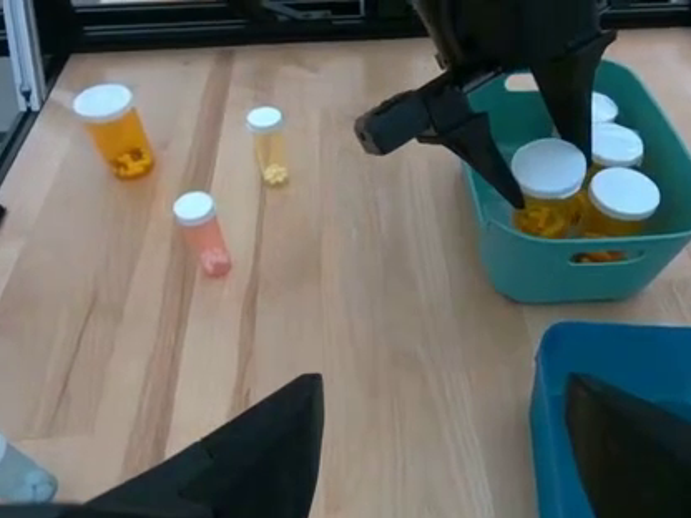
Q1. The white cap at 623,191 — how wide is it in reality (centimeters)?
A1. ~4.5 centimeters

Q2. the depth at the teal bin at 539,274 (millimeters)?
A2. ~344 millimeters

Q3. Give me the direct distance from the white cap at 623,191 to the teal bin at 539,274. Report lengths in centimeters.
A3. ~8.0 centimeters

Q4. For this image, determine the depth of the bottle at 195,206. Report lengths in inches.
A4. ~13.9 inches

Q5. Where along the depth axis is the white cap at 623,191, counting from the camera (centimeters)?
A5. ~35.0 centimeters

